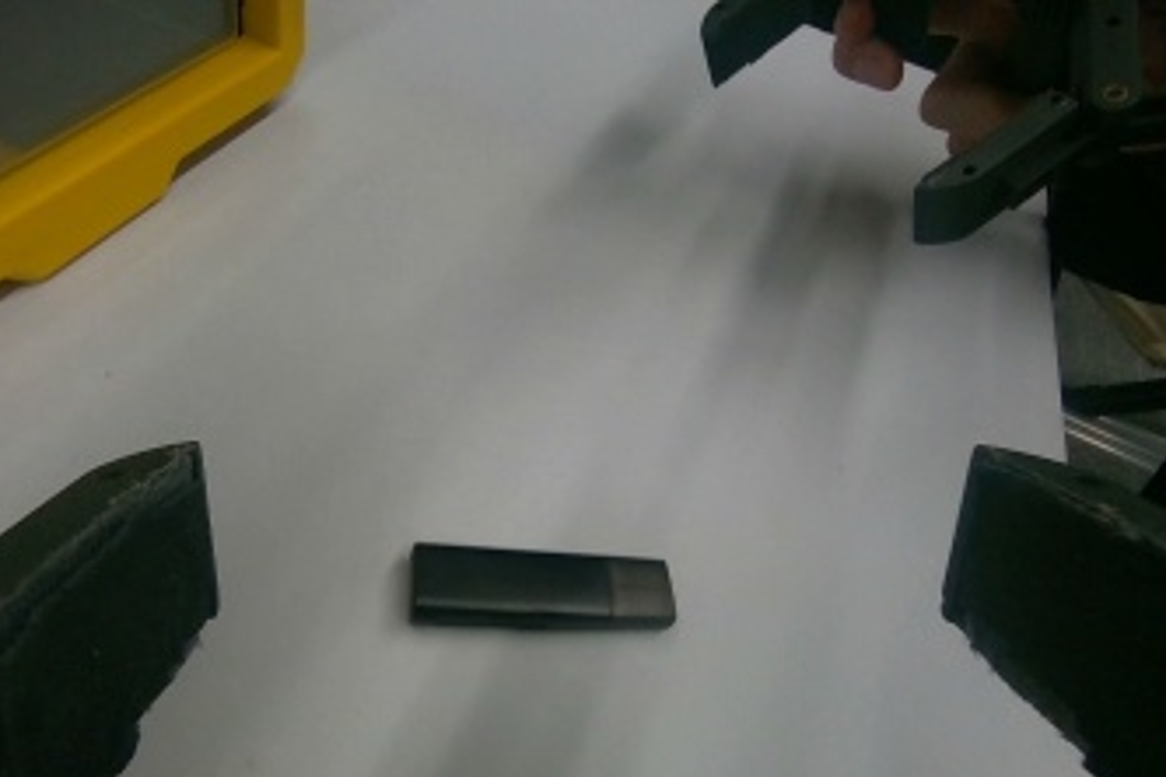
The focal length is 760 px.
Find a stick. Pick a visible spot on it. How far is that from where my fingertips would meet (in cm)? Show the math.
Where the fingertips would meet: at (580, 463), depth ≈ 11.2 cm
Stick: at (544, 586), depth ≈ 16.8 cm
Forward = object depth − fingertip depth = 16.8 − 11.2 = 5.6 cm
Right of the fingertips ≈ -0.3 cm
Down from the fingertips ≈ 3.1 cm
Total distance = √(forward² + right² + down²) = √(5.6² + (-0.3)² + 3.1²) = 6.4 cm
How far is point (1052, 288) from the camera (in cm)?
30.8
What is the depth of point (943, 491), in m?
0.22
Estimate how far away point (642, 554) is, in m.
0.19
